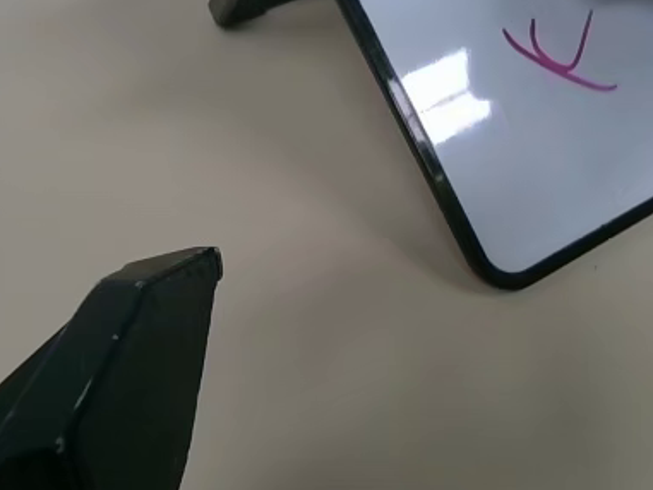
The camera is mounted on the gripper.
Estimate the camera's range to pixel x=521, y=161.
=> 179mm
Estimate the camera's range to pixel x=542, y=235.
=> 178mm
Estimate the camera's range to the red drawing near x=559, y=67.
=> 184mm
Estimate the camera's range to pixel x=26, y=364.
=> 69mm
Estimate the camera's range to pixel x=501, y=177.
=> 178mm
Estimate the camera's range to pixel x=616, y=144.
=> 185mm
